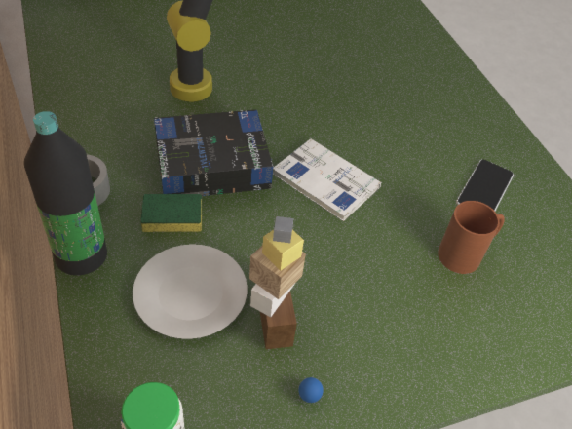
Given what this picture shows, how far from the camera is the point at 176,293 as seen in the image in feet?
3.524

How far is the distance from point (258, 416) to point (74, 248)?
39.7 centimetres

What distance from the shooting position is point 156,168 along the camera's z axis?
1.266 metres

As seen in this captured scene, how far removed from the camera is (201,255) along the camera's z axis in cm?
112.0

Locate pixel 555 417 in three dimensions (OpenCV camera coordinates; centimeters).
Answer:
(84.4, 63.5, 198.3)

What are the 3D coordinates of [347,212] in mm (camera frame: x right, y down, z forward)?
(117, -5, 1209)

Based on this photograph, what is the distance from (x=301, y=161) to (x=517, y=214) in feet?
1.461

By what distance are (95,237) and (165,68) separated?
57.2 cm

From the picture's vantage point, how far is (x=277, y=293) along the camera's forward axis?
94.1cm

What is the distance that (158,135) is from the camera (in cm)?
123.7

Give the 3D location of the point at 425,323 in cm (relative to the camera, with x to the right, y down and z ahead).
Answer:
(23.7, 18.4, 107.8)

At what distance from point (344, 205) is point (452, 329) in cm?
30.8

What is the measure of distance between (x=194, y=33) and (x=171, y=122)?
0.188m

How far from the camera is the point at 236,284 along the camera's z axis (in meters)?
1.086

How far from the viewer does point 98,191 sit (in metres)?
1.171

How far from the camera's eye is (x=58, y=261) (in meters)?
1.071

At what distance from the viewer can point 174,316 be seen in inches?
41.18
